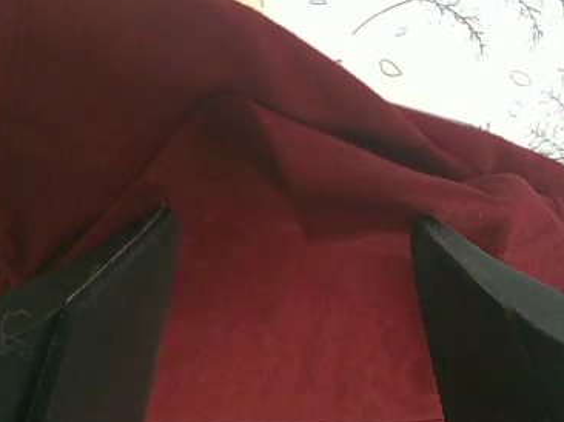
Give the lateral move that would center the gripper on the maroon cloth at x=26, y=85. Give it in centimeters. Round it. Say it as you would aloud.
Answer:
Five centimetres to the left.
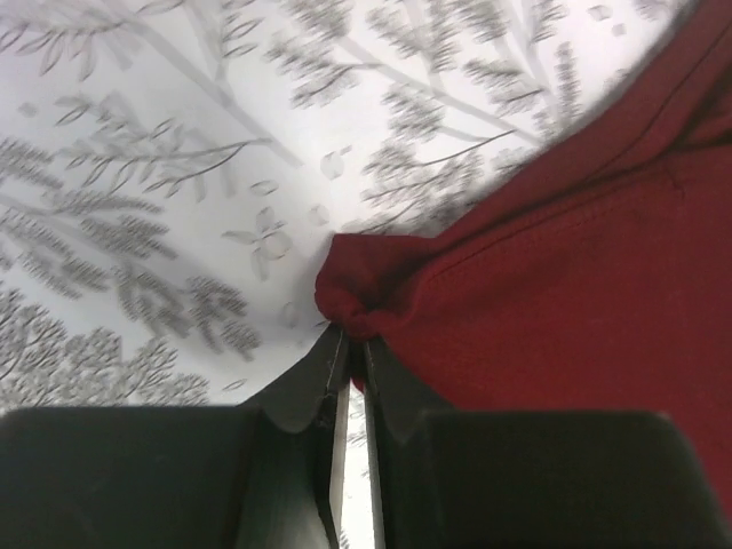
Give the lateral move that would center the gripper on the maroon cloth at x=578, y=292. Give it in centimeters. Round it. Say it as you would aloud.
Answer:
Eight centimetres to the right.
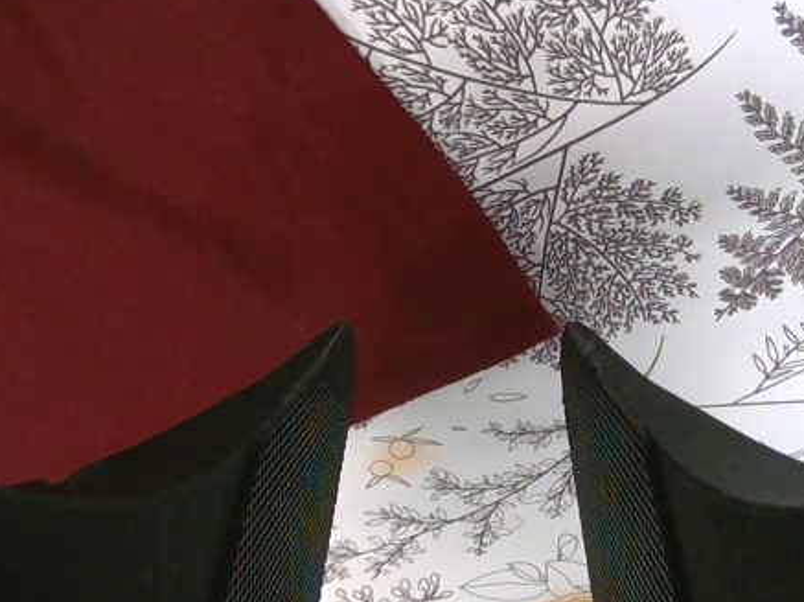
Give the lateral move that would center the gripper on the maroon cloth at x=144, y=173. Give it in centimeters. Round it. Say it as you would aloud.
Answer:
Seven centimetres to the left.
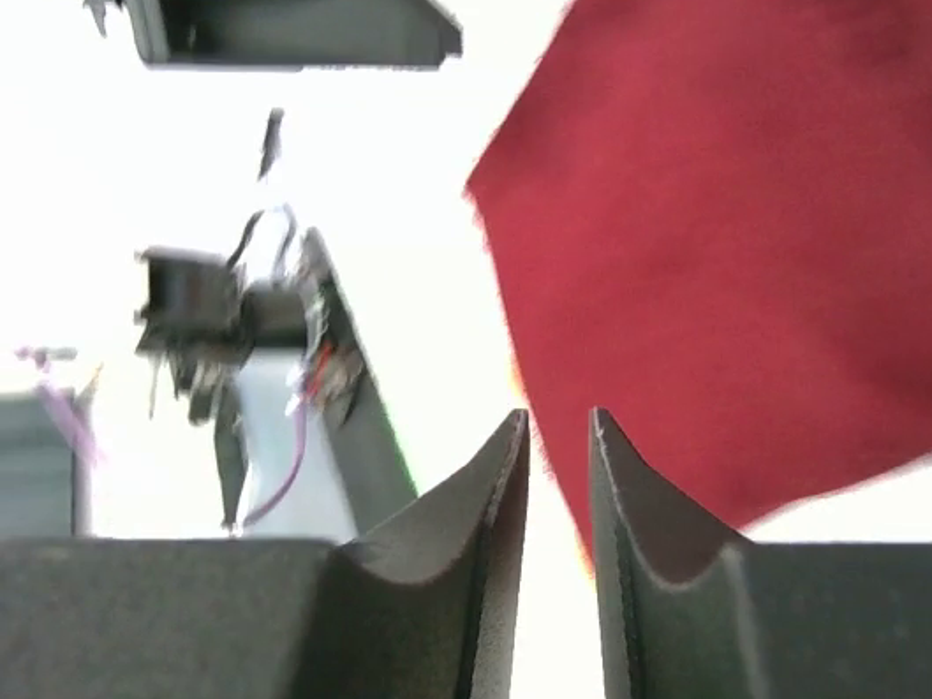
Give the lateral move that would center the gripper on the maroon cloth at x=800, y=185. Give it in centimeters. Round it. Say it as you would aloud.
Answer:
Seven centimetres to the right.
